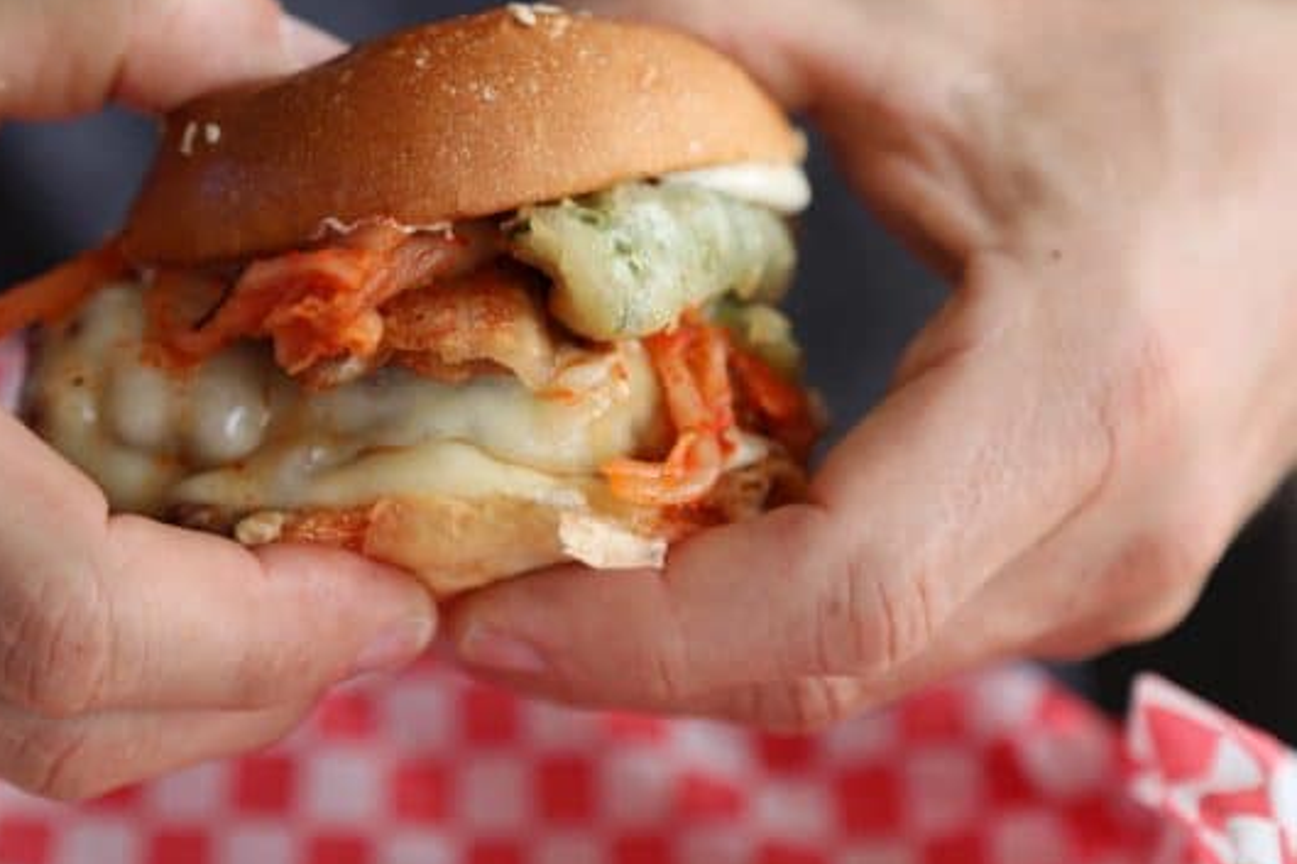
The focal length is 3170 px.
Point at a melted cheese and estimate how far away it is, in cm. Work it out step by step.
Pixel: (324, 432)
Opposite edges: (35, 412), (666, 436)
Size in the image = √((666 − 35)² + (436 − 412)²) = 631 px
Actual size ≈ 8.4 cm
Distance from the camera = focal length × actual size / size in the image = 3170 × 8.4 / 631 = 42.2 cm
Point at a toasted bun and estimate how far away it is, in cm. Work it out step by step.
Pixel: (446, 133)
Opposite edges: (143, 187), (750, 79)
Size in the image = √((750 − 143)² + (187 − 79)²) = 617 px
Actual size ≈ 7.9 cm
Distance from the camera = focal length × actual size / size in the image = 3170 × 7.9 / 617 = 40.6 cm
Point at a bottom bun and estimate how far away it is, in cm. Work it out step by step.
Pixel: (512, 532)
Opposite edges: (243, 542), (796, 493)
Size in the image = √((796 − 243)² + (542 − 493)²) = 555 px
Actual size ≈ 7.3 cm
Distance from the camera = focal length × actual size / size in the image = 3170 × 7.3 / 555 = 41.7 cm
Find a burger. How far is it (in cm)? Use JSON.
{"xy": [444, 304], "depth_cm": 41.1}
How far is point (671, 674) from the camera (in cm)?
42.1
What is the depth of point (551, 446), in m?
0.418
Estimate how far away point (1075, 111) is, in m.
0.450
